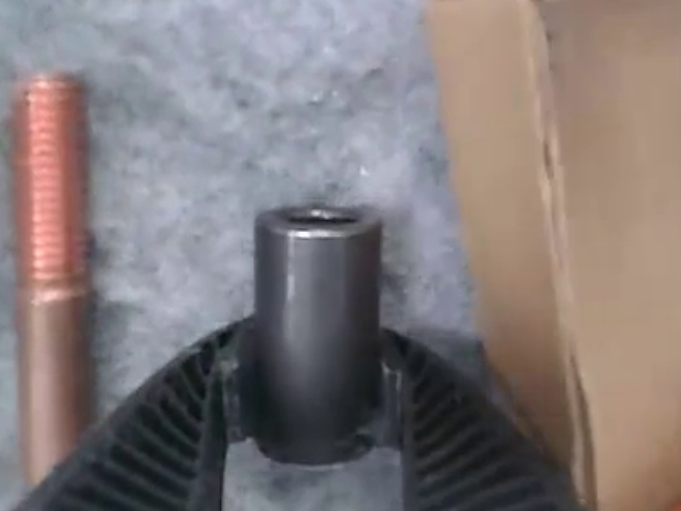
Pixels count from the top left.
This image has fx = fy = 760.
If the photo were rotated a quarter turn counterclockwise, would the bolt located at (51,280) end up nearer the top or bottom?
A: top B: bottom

B

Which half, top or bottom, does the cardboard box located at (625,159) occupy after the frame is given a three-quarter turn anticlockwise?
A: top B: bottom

B

